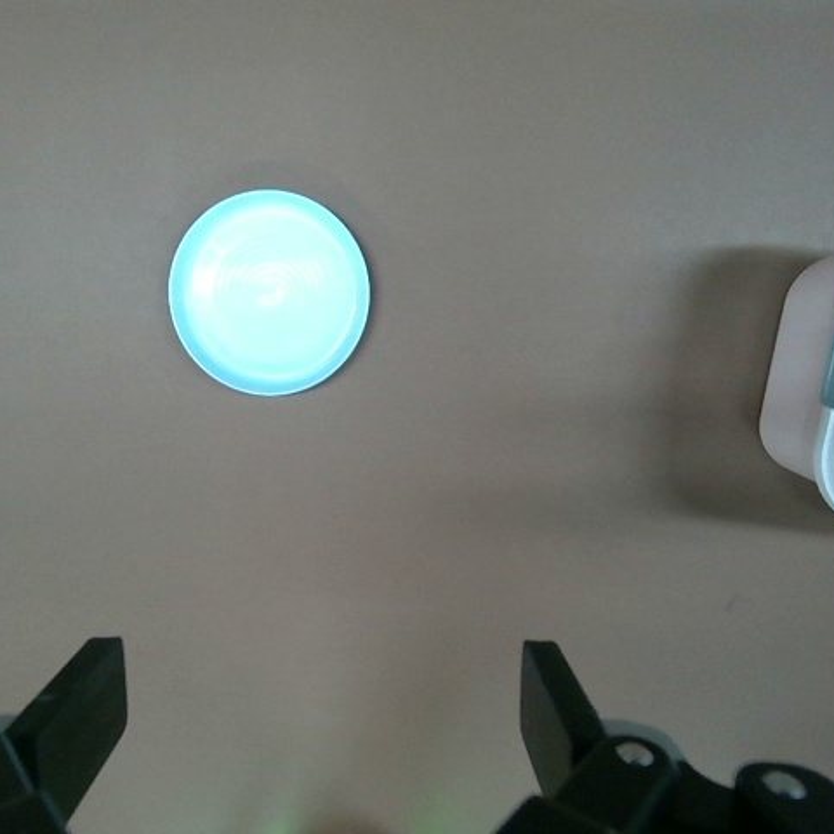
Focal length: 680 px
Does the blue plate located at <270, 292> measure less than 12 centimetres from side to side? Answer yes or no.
No.
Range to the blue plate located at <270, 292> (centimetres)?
About 61.9 centimetres.
